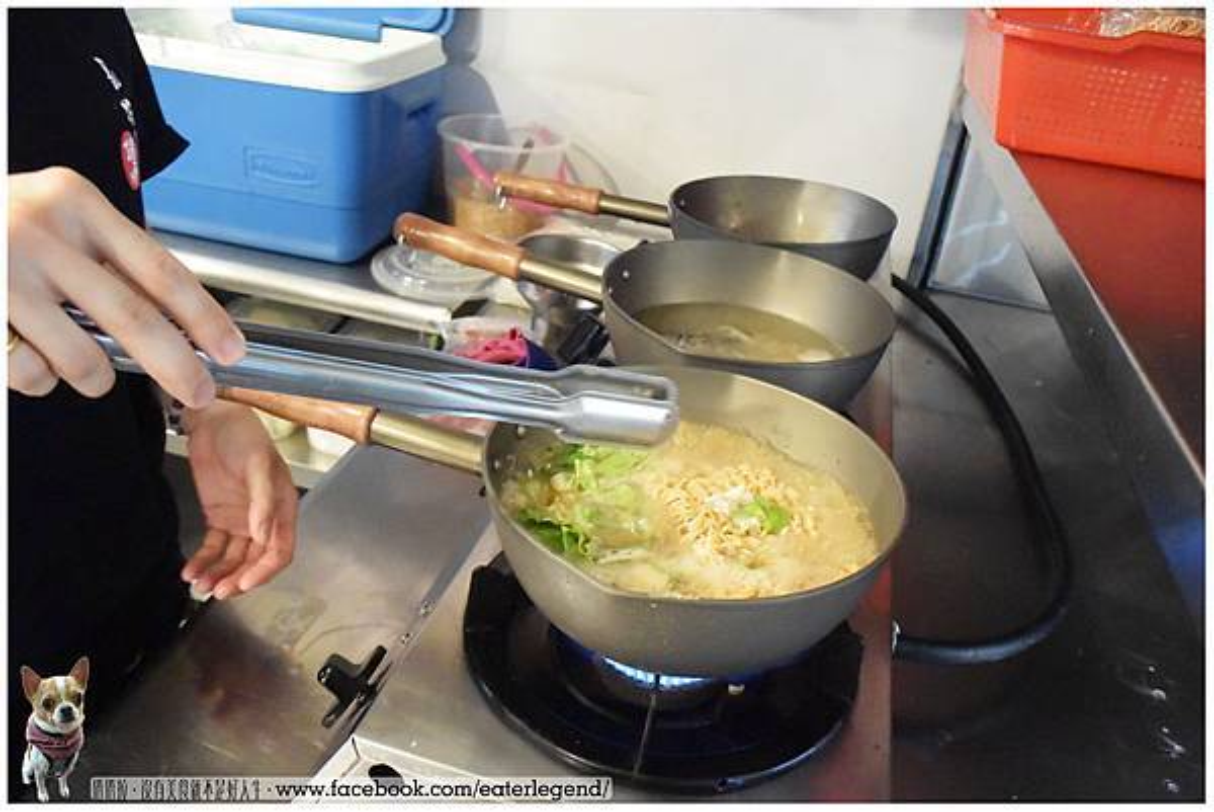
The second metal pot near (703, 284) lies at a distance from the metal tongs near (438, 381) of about forty-five centimetres.
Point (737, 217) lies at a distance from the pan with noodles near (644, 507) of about forty-nine centimetres.
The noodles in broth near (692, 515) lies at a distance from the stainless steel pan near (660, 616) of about thirteen centimetres.
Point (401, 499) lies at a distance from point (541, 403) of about forty-two centimetres.
